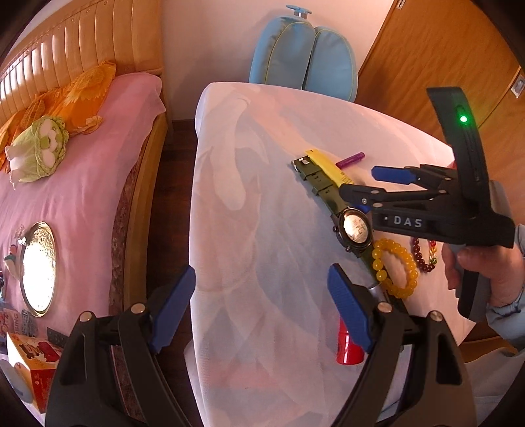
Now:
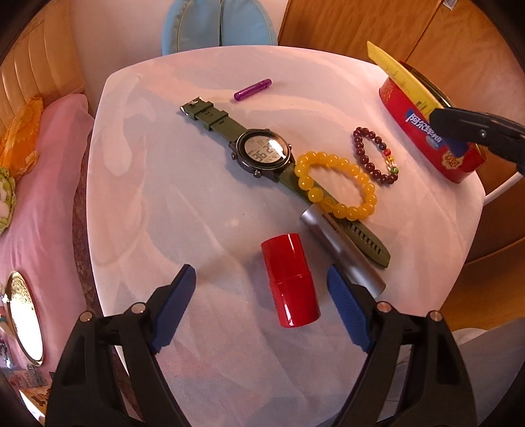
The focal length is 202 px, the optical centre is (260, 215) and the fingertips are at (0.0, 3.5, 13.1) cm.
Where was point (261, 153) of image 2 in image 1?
[354, 232]
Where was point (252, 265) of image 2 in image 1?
[329, 318]
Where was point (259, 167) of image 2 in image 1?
[351, 244]
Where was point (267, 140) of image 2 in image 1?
[359, 221]
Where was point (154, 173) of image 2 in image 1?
[266, 221]
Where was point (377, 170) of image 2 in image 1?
[423, 260]
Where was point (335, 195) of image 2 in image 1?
[392, 277]
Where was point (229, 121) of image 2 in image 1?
[333, 192]
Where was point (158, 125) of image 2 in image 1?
[271, 171]
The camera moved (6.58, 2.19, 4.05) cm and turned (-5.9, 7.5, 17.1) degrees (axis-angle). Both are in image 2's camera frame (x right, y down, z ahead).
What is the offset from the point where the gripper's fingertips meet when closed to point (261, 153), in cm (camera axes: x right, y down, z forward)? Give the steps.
Match in image 1: (354, 232)
Lens distortion: too large to triangulate
Depth ≈ 15.4 cm
Right of the camera ≈ 0.1 cm
Down from the camera ≈ -4.9 cm
Offset = (right, down, depth) - fingertips = (0.1, -4.9, 15.4) - (0.0, 3.5, 13.1) = (0.1, -8.4, 2.3) cm
Is that point where the fingertips would close? no
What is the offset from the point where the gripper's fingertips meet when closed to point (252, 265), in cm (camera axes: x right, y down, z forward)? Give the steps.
Match in image 1: (329, 318)
Lens distortion: too large to triangulate
Depth ≈ 12.9 cm
Right of the camera = (x - centre x) * depth / focal length = (252 - 260) * 12.9 / 202 = -0.5 cm
Down from the camera = (y - centre y) * depth / focal length = (265 - 215) * 12.9 / 202 = 3.2 cm
Offset = (right, down, depth) - fingertips = (-0.5, 3.2, 12.9) - (0.0, 3.5, 13.1) = (-0.5, -0.3, -0.2) cm
Is that point where the fingertips would close? yes
